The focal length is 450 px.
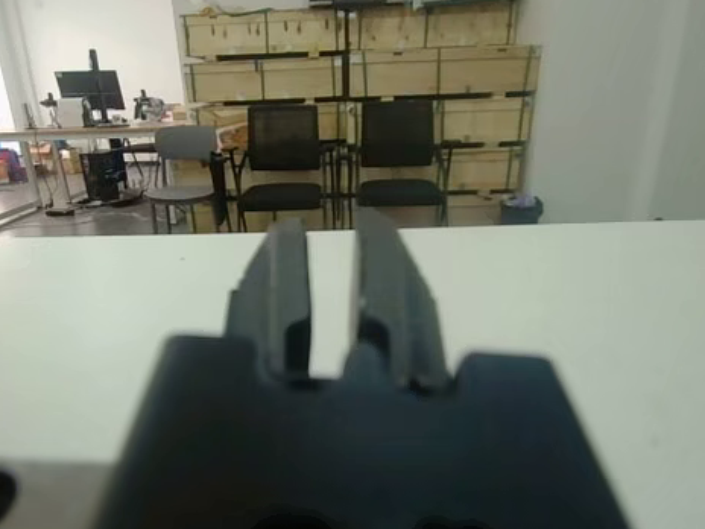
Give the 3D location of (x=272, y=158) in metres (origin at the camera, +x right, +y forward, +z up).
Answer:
(-0.466, 2.588, 0.616)

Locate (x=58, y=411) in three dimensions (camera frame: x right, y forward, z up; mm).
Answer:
(-189, 279, -95)

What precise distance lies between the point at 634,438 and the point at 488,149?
2844 millimetres

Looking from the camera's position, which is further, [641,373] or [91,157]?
[91,157]

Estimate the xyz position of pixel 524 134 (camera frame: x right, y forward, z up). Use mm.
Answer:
(1064, 2831, 805)

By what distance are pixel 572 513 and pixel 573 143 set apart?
2.963m

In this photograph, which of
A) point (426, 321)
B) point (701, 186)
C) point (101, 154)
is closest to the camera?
point (426, 321)

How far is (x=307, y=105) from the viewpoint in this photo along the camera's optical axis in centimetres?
271.0

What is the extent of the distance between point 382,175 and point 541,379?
9.676ft

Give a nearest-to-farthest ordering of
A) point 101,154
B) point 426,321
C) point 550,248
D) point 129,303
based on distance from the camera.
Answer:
point 426,321 → point 129,303 → point 550,248 → point 101,154

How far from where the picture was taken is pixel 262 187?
8.014ft

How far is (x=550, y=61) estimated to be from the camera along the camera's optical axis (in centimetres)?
256.0

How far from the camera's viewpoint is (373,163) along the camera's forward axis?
2684 millimetres

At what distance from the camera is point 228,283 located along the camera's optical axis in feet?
1.578

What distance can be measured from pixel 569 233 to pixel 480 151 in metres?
2.420

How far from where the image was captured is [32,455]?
0.243 meters

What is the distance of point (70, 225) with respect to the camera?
337.3 centimetres

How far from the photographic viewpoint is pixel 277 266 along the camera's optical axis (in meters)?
0.091

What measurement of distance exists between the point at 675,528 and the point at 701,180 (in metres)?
2.775

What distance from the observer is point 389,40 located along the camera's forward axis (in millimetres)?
2818

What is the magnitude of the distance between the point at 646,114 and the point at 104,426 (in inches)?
114.54

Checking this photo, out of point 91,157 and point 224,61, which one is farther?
point 91,157

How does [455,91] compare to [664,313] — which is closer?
[664,313]
